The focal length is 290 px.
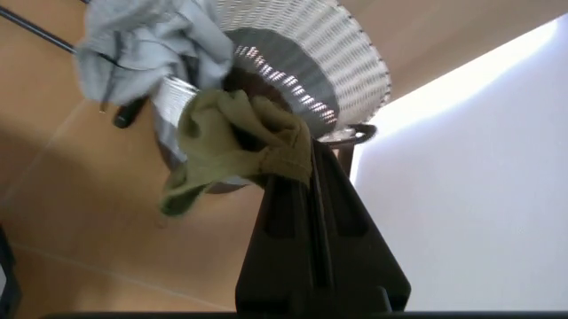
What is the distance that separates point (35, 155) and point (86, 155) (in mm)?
86

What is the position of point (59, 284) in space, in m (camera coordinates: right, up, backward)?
(-0.431, -0.246, -0.556)

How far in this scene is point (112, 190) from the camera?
0.636 metres

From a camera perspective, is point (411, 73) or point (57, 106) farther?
point (411, 73)

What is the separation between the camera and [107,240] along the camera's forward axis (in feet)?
2.024

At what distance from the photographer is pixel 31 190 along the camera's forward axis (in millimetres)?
565

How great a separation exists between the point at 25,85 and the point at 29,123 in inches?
3.28

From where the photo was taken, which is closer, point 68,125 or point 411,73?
point 68,125

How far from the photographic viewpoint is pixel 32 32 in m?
0.623

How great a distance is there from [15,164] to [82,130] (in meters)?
0.131

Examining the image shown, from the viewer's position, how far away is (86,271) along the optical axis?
584 mm

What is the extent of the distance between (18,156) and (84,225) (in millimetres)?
184

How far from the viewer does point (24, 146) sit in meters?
0.573

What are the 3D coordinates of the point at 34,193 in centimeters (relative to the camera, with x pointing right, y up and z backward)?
(-48.9, -6.9, -56.6)

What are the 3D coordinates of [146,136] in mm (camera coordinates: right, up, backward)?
(-326, 56, -700)

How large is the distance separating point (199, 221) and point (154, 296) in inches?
7.49

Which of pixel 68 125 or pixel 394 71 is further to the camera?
pixel 394 71

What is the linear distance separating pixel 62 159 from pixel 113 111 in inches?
5.86

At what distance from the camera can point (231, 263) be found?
74.9cm

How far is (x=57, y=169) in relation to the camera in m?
0.594

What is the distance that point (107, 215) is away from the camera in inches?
24.65
